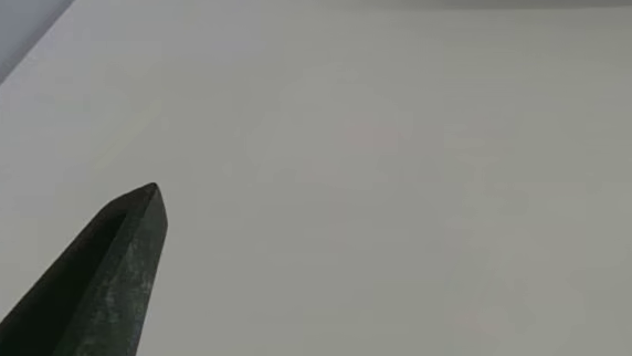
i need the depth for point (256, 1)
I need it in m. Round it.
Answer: Close to 0.46 meters.
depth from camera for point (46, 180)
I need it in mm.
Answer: Point (46, 180) sits about 331 millimeters away.
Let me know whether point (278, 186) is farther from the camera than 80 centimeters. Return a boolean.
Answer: false
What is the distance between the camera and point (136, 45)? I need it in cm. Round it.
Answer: 43 centimeters.
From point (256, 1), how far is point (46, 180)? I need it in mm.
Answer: Approximately 192 millimeters.
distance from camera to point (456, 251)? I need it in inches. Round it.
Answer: I'd say 10 inches.
